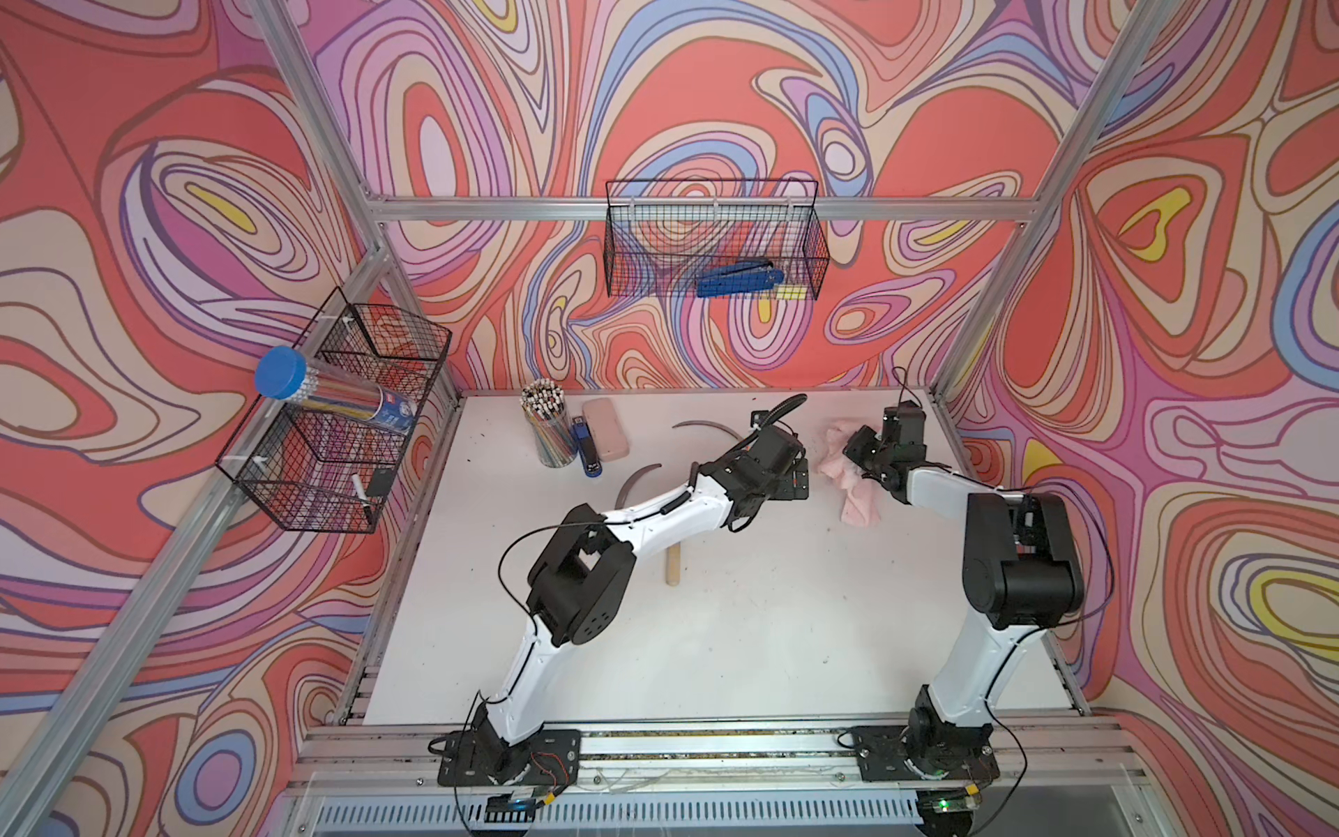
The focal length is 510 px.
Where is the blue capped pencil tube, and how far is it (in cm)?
(285, 372), 63.1 cm
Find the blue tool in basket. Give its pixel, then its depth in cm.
(760, 277), 87.3 cm
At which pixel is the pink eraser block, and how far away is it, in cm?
(613, 445), 109.8 cm
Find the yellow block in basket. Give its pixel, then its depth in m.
(793, 291), 0.858 m
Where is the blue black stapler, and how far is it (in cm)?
(591, 465), 106.9 cm
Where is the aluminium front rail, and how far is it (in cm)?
(1093, 760), 75.2 cm
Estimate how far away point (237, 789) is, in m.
0.649
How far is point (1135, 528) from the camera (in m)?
0.735
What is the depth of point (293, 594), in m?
0.756
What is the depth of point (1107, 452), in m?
0.785
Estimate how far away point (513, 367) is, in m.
1.212
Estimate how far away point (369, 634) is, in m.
0.915
